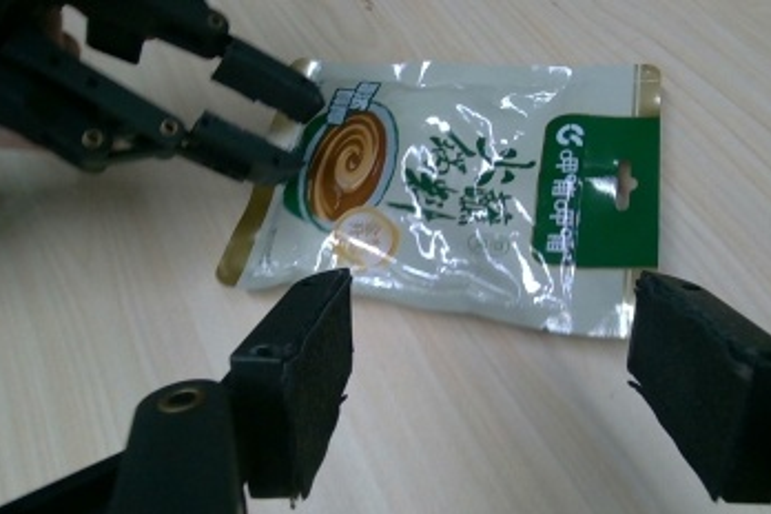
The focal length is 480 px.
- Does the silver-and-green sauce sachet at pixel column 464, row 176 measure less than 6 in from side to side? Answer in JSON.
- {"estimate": false}
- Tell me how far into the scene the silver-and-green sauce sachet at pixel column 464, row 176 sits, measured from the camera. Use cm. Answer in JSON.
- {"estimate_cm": 21.5}
